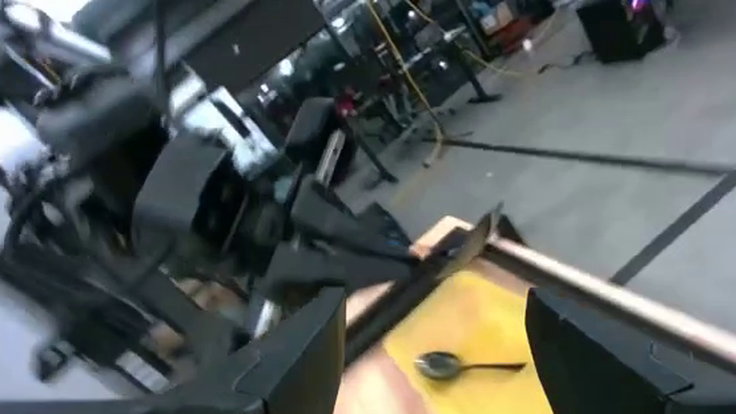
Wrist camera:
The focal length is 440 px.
how much distance between gripper fingers and the black spoon near (439, 365)
Answer:
38.8 centimetres
